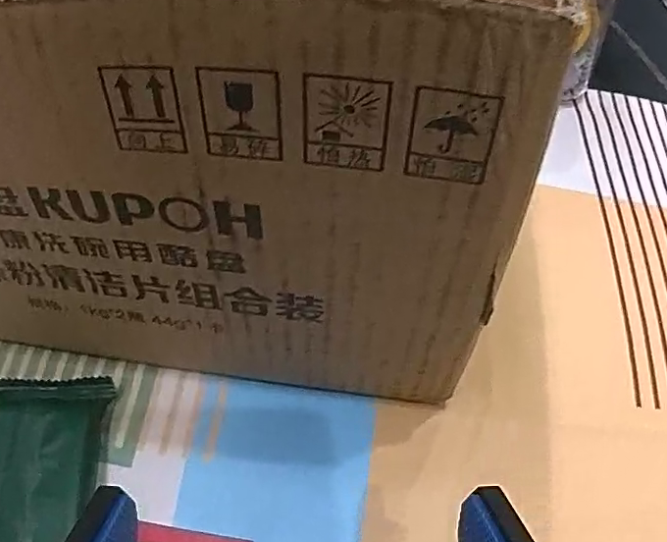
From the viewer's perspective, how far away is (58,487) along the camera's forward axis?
0.592 ft

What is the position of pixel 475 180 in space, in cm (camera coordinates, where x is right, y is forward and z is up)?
(3.1, 12.8, 2.0)

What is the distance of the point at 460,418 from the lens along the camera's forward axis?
21.6cm

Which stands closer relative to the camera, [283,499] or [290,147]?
[290,147]

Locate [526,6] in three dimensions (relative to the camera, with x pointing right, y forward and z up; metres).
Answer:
(0.034, 0.096, 0.047)

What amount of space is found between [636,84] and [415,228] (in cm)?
31.3

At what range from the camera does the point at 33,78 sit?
0.118m

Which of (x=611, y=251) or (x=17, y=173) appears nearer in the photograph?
(x=17, y=173)

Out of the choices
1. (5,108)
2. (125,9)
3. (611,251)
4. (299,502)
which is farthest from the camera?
(611,251)

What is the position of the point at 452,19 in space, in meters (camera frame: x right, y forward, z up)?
(0.021, 0.099, 0.045)

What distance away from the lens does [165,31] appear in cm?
10.7

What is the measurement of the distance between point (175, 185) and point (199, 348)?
79mm

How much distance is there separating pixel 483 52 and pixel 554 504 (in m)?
0.161

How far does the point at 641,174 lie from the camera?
0.306 m

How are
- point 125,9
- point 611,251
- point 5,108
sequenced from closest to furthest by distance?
point 125,9 < point 5,108 < point 611,251

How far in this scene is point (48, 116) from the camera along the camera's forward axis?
0.126 m

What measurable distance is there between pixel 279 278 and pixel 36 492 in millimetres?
113

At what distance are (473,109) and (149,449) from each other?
0.532 feet

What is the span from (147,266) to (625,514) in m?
0.187

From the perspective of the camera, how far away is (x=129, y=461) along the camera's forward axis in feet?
0.661

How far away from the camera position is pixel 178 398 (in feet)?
0.714

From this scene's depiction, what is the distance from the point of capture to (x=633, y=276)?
260 millimetres

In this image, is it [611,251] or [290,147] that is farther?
[611,251]
